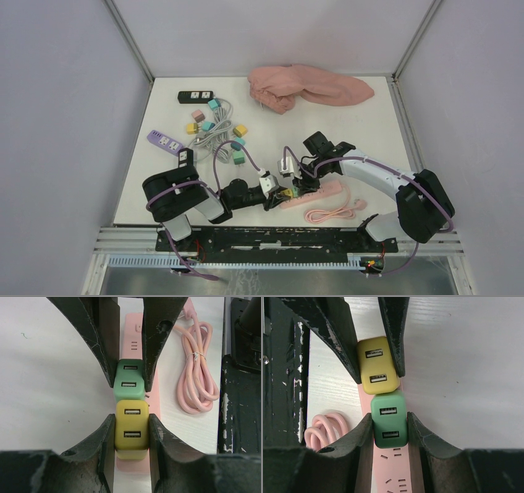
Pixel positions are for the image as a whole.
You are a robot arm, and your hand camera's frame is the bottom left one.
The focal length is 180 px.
Is the gripper going to be short of the green plug seen at (130, 380) even after moving 0.04 m in the direction it points? No
From fingertips to the yellow plug seen at (132, 428), what's the distance (metres)? No need to be exact. 0.02 m
